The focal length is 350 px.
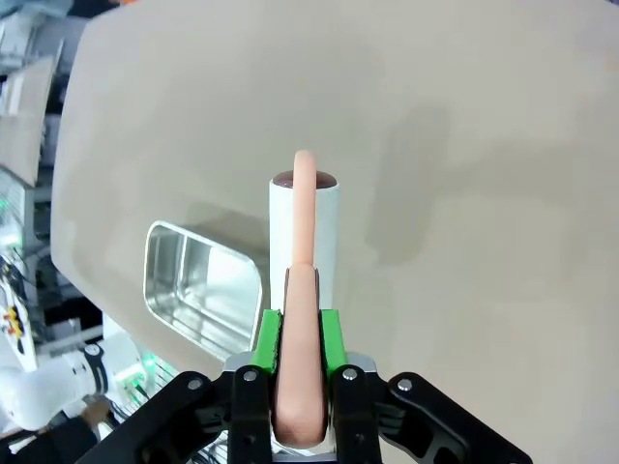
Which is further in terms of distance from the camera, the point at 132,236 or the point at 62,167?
the point at 62,167

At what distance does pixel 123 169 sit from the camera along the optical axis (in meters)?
0.514

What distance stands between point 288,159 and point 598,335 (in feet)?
1.191

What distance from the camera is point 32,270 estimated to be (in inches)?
53.43

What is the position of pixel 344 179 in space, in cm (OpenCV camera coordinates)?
(3.3, -5.8, 34.3)

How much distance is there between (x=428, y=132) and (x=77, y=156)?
2.161 ft

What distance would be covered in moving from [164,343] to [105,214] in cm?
25.3

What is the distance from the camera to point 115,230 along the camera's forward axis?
53.9 centimetres

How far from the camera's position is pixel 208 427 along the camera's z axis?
99mm

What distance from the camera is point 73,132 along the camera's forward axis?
23.85 inches

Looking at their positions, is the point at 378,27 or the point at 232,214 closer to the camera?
the point at 378,27

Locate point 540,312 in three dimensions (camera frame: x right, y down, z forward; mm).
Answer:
(207, 67, 265)

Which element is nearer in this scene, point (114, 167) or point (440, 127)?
point (440, 127)

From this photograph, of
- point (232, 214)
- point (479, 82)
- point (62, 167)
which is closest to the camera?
point (479, 82)

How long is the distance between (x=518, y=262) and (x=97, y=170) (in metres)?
0.659

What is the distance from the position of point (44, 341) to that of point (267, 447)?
6.863 feet

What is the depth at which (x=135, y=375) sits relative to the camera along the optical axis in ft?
2.429

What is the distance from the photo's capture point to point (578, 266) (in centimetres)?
24.6

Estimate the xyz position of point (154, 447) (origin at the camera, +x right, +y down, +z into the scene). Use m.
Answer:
(-0.042, 0.057, 0.077)

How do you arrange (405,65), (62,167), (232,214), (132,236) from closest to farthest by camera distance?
(405,65) → (232,214) → (132,236) → (62,167)

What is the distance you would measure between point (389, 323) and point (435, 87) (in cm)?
23.1

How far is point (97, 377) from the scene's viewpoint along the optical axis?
66.3 centimetres

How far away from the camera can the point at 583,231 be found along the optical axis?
0.793 ft
